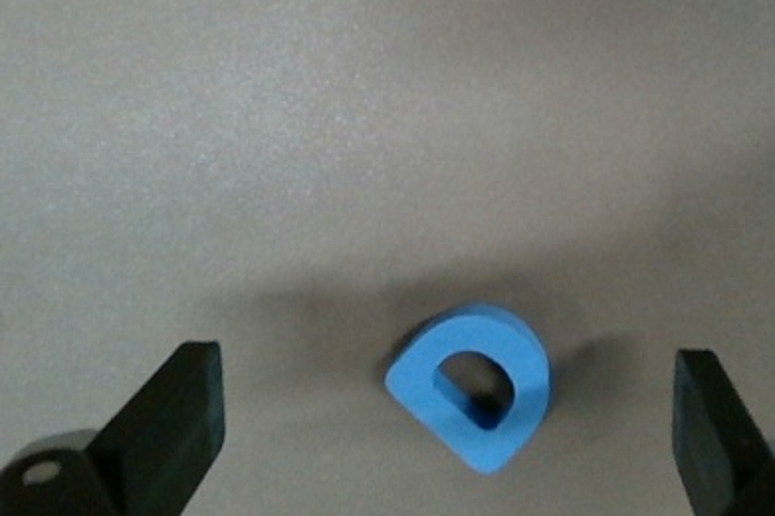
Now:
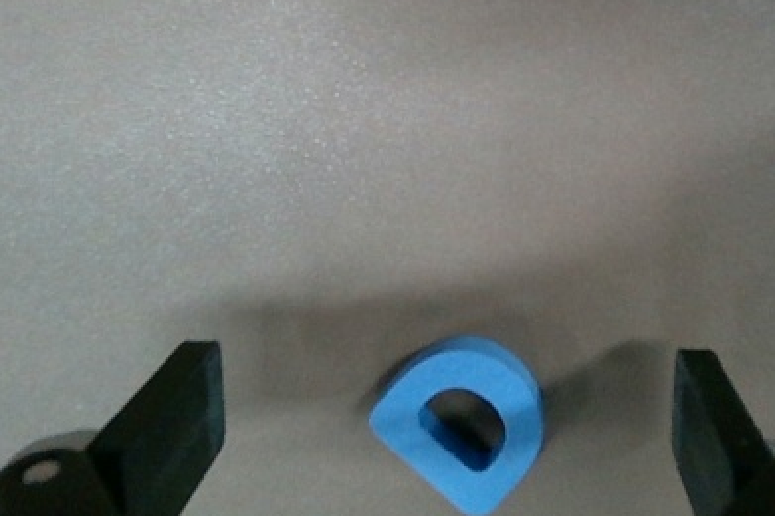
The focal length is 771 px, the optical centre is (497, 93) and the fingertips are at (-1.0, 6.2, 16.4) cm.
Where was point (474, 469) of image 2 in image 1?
[484, 427]
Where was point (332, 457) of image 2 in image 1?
[349, 416]
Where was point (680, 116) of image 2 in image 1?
[679, 95]
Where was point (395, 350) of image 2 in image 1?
[410, 315]
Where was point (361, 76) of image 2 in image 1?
[380, 58]
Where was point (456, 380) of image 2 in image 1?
[468, 343]
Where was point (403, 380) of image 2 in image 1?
[417, 343]
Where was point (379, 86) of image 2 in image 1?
[396, 67]
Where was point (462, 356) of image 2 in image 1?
[474, 320]
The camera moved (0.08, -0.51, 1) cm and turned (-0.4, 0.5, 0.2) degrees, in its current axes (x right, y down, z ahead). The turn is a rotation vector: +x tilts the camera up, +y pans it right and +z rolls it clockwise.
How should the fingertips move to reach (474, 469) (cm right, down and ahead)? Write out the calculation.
In image 1: (484, 427)
Lens distortion: small
Without the rotation = (484, 427) rotated by (0.4, -0.5, -0.2) degrees = (478, 421)
Shift in y = 421 - 469 = -48 px
Pixels from centre = 421 - 93 = 328 px
Depth = (focal length * move down - pixels from centre * move ahead) / shift = (771 * (-0.51) - 328 * 1) / (-48) = (-393.21 - 328) / (-48) = -721.21 / (-48) = 15.0 cm
Right of the camera = (x - centre x) * depth / focal length = (474 - 497) * 15.0 / 771 = -0.4 cm
Down from the camera = (y - centre y) * depth / focal length = (469 - 93) * 15.0 / 771 = 7.3 cm
From the fingertips = (right, down, depth) - fingertips = (-0.4, 7.3, 15.0) - (-1.0, 6.2, 16.4) = (0.6, 1.1, -1.4) cm
Between the fingers? maybe
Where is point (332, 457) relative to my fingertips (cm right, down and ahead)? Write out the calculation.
In image 1: (349, 416)
Lens distortion: small
Without the rotation = (349, 416) rotated by (0.4, -0.5, -0.2) degrees = (344, 411)
Shift in y = 411 - 457 = -46 px
Pixels from centre = 411 - 93 = 318 px
Depth = (focal length * move down - pixels from centre * move ahead) / shift = (771 * (-0.51) - 318 * 1) / (-46) = (-393.21 - 318) / (-46) = -711.21 / (-46) = 15.5 cm
Right of the camera = (x - centre x) * depth / focal length = (332 - 497) * 15.5 / 771 = -3.3 cm
Down from the camera = (y - centre y) * depth / focal length = (457 - 93) * 15.5 / 771 = 7.3 cm
From the fingertips = (right, down, depth) - fingertips = (-3.3, 7.3, 15.5) - (-1.0, 6.2, 16.4) = (-2.3, 1.1, -0.9) cm
Between the fingers? maybe
